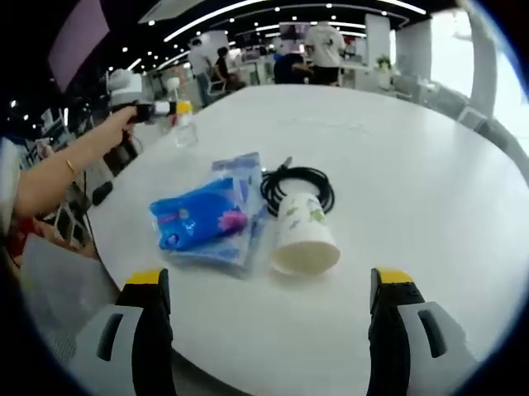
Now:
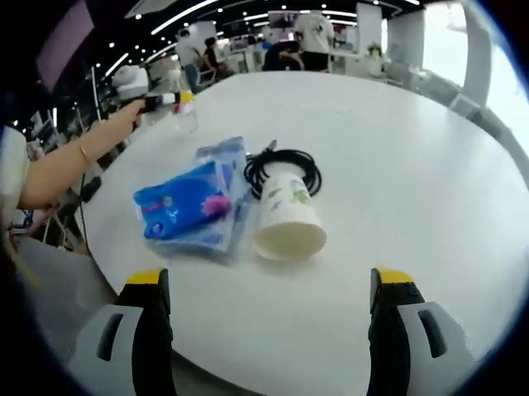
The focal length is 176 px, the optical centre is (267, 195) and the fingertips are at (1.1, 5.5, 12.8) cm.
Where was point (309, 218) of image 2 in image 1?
[324, 237]
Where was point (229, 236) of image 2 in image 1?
[245, 251]
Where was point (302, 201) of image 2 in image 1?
[318, 220]
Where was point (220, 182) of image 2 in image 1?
[237, 198]
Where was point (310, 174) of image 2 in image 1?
[324, 192]
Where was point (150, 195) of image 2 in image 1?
[167, 206]
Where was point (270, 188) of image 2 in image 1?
[287, 206]
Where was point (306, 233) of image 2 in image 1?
[321, 251]
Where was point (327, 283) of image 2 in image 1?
[338, 296]
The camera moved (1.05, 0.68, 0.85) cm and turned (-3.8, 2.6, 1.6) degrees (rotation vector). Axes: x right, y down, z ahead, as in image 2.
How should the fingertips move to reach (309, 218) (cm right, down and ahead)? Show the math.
In image 1: (324, 237)
Lens distortion: small
Without the rotation = (324, 237) rotated by (3.8, -2.6, -1.6) degrees = (316, 223)
Parallax in x = 316 - 309 = 7 px, too small to triangulate
Depth by eye ≈ 14.3 cm
Right of the camera ≈ 3.5 cm
Down from the camera ≈ 2.0 cm
From the fingertips = (right, down, depth) - fingertips = (3.5, 2.0, 14.3) - (1.1, 5.5, 12.8) = (2.4, -3.5, 1.5) cm
Between the fingers? no
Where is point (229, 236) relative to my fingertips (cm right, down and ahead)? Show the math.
In image 1: (245, 251)
Lens distortion: too large to triangulate
Depth by eye ≈ 19.3 cm
Right of the camera ≈ -4.4 cm
Down from the camera ≈ 4.7 cm
From the fingertips = (right, down, depth) - fingertips = (-4.4, 4.7, 19.3) - (1.1, 5.5, 12.8) = (-5.5, -0.8, 6.5) cm
Between the fingers? no
